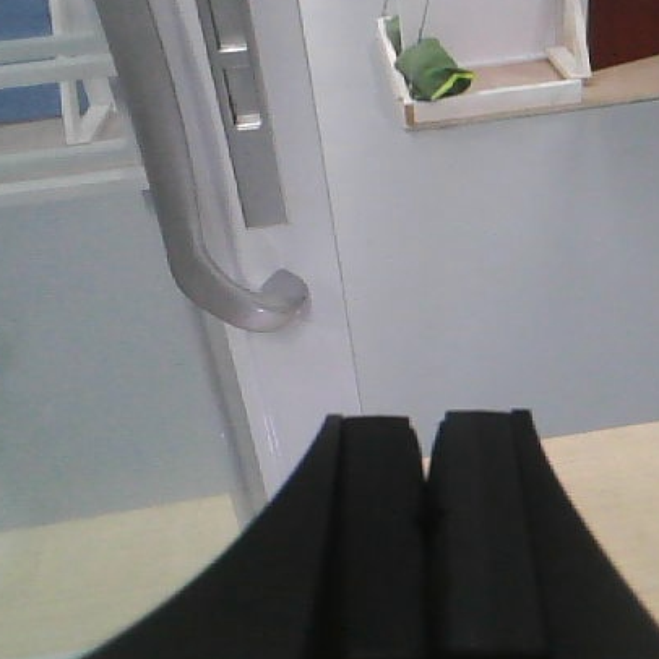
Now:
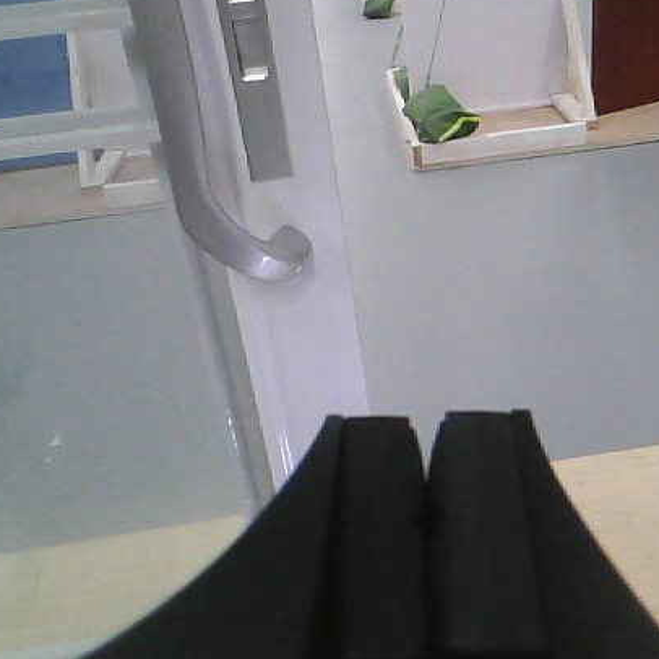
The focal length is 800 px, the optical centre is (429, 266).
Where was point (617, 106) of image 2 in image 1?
[613, 61]
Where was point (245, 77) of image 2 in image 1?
[238, 125]
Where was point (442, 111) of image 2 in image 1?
[434, 67]
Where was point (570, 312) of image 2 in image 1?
[562, 282]
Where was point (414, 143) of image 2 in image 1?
[406, 101]
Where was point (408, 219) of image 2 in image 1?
[399, 181]
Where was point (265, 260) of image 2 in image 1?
[260, 312]
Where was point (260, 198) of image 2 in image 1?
[255, 242]
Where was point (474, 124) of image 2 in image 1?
[467, 81]
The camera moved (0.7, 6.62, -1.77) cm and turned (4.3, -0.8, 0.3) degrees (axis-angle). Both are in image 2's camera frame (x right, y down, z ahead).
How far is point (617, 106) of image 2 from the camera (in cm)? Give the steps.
In image 1: (613, 61)
Lens distortion: small
Without the rotation = (613, 61) rotated by (-4.3, 0.8, -0.3) degrees = (621, 122)
Disparity in y = 122 − 106 = 16 px
Pixels from centre = 122 − 266 = -144 px
Depth = (focal length × move down − pixels from centre × move ahead) ÷ disparity = (800 × 6.62 − (-144) × (-1.77)) ÷ 16 = (5296 − 254.88) ÷ 16 = 5041.12 ÷ 16 = 315.1 cm
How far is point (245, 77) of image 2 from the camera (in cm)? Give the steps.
In image 1: (238, 125)
Lens distortion: small
Without the rotation = (238, 125) rotated by (-4.3, 0.8, -0.3) degrees = (251, 188)
Disparity in y = 188 − 77 = 111 px
Pixels from centre = 188 − 266 = -78 px
Depth = (focal length × move down − pixels from centre × move ahead) ÷ disparity = (800 × 6.62 − (-78) × (-1.77)) ÷ 111 = (5296 − 138.06) ÷ 111 = 5157.94 ÷ 111 = 46.5 cm
